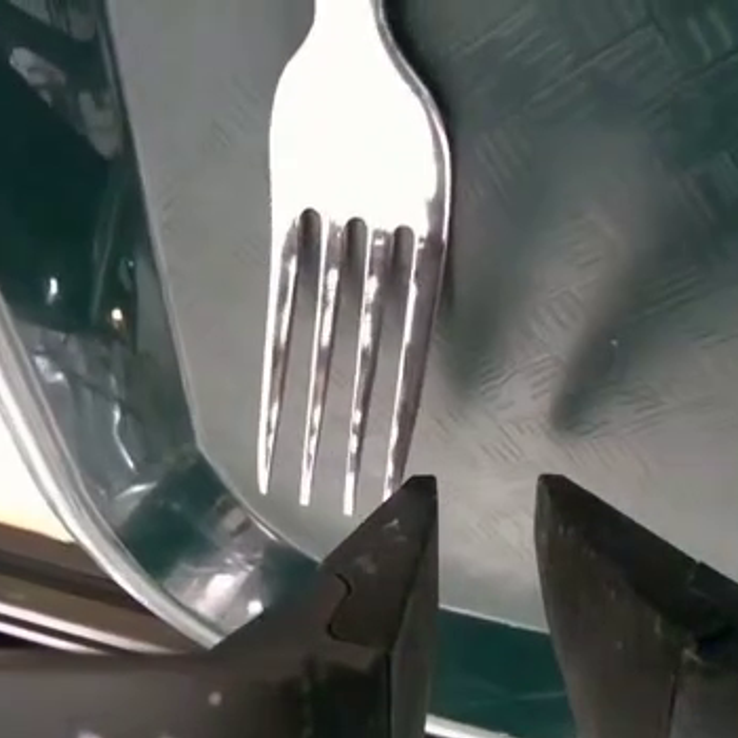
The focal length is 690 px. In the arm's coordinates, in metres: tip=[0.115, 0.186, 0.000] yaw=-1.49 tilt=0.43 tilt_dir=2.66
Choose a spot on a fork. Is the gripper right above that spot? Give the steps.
Fork: pixel (357, 148)
Where the gripper would land: (518, 428)
Error right in the image ≈ -0.025 m
Error up in the image ≈ 0.050 m
Image right, in the arm's axes = (cos(yaw), sin(yaw)) = (cos(-1.49), sin(-1.49)) = (0.081, -0.997)
Image up, in the arm's axes = (-sin(yaw), cos(yaw)) = (0.997, 0.081)
Move = error right × image right + error up × image up = -0.025 × (0.081, -0.997) + 0.050 × (0.997, 0.081) = (0.048, 0.029) m
New position = tip + move = (0.115, 0.186) + (0.048, 0.029) = (0.163, 0.215) m
Distance to move = √(0.048² + 0.029²) = 0.056 m
Lined up (within 0.02 m)? 0.056 ≥ 0.02, so no
